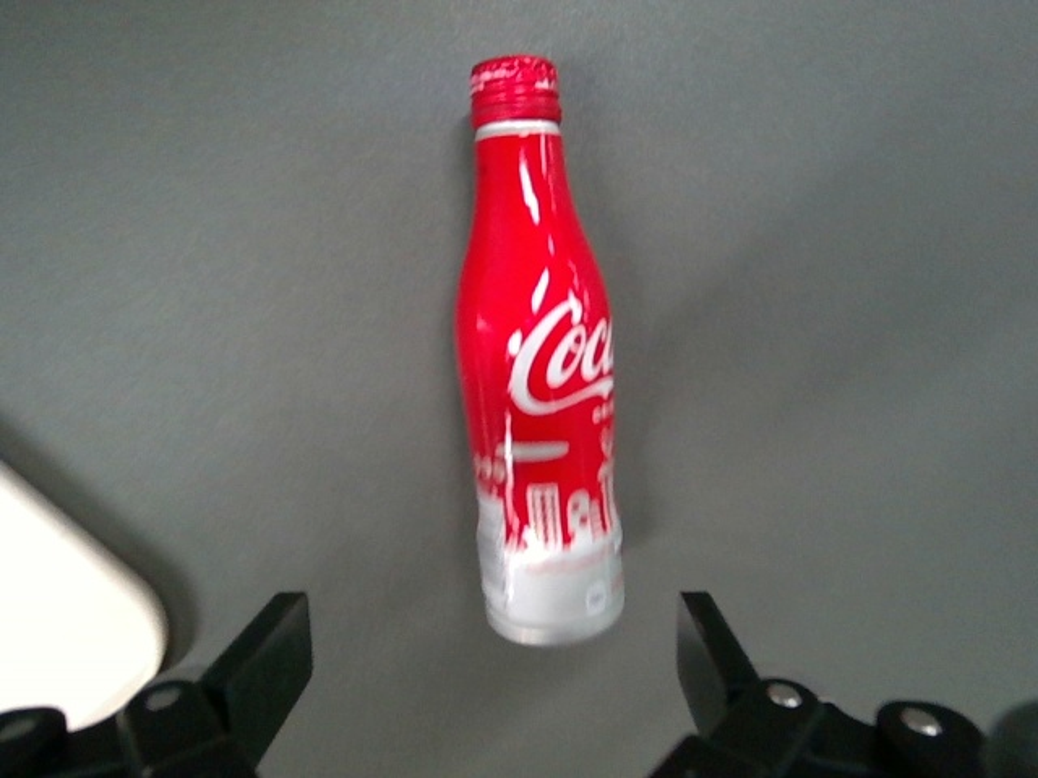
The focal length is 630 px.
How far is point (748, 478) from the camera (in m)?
0.256
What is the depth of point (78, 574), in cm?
22.9
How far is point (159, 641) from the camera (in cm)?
23.7
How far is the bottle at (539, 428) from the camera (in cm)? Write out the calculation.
Actual span ≈ 18.3 cm
Opposite edges: (513, 55), (555, 644)
Span in the image = √((555 - 513)² + (644 - 55)²) = 590 px
Distance = focal length · actual span / span in the image = 630 · 18.3 / 590 = 19.5 cm
